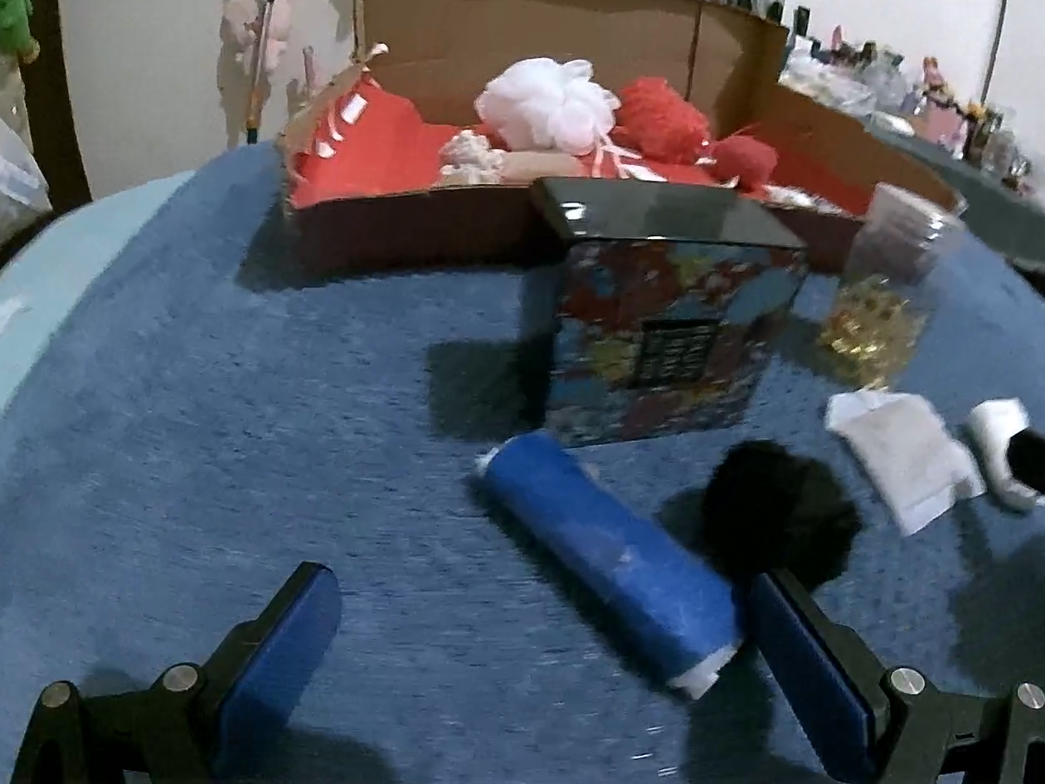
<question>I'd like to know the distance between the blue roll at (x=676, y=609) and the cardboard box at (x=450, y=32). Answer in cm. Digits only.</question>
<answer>42.1</answer>
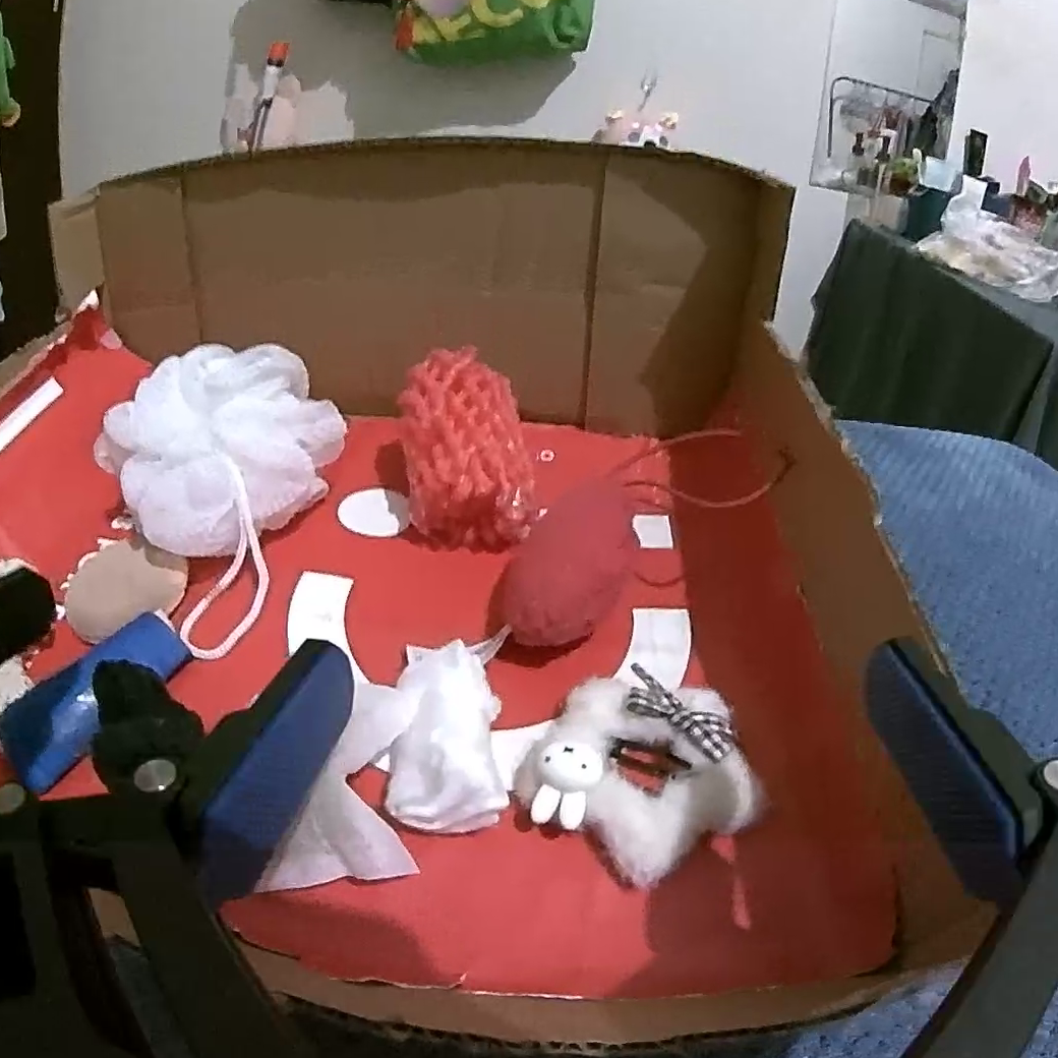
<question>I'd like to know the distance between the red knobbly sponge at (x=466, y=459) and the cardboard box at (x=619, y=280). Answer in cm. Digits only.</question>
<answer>11.1</answer>
